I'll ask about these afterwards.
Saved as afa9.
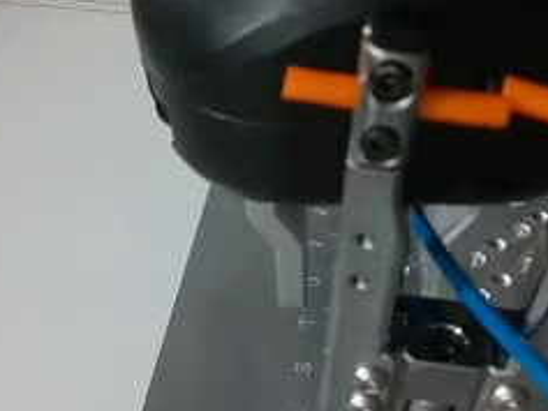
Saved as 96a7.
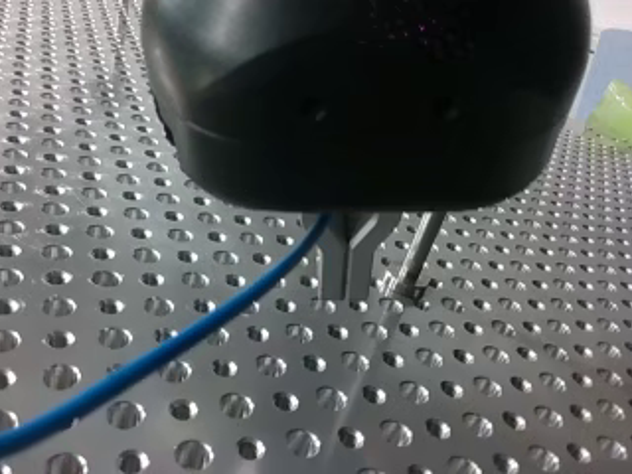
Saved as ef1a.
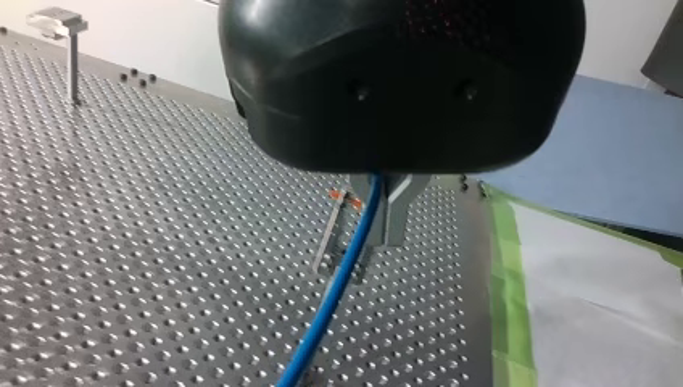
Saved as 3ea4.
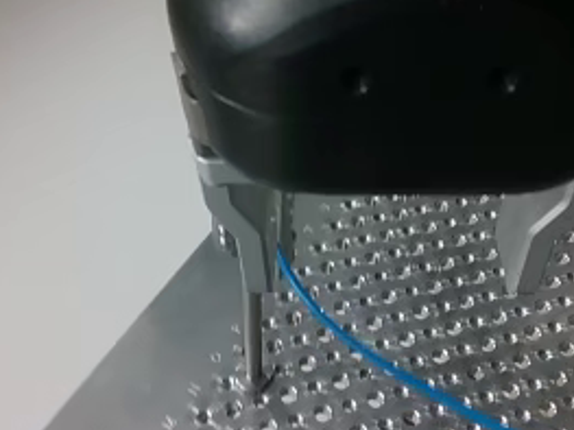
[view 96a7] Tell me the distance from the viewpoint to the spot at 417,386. 0.185 m
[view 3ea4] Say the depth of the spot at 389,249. 0.395 m
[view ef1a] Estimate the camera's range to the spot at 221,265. 0.446 m
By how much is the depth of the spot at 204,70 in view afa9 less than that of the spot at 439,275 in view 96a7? 0.171 m
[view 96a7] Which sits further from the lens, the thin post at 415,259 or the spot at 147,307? the thin post at 415,259
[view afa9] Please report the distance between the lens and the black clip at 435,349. 0.097 m
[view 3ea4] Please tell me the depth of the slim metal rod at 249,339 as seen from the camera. 0.306 m
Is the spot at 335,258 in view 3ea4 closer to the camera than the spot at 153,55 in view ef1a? yep
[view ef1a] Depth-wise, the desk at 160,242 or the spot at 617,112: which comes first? the desk at 160,242
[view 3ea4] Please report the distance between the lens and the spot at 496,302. 0.372 m
